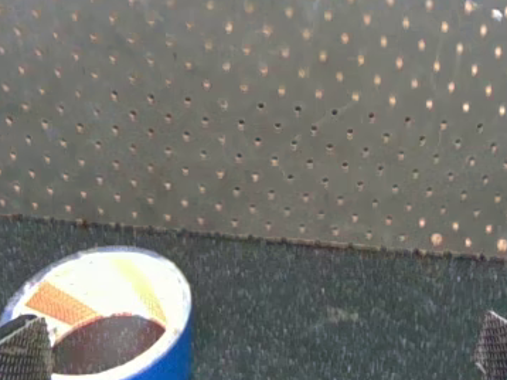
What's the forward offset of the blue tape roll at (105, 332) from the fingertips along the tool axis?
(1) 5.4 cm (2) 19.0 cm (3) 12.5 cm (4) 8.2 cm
3
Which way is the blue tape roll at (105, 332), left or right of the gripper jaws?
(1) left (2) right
1
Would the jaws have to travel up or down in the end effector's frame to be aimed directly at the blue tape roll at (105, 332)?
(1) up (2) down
2
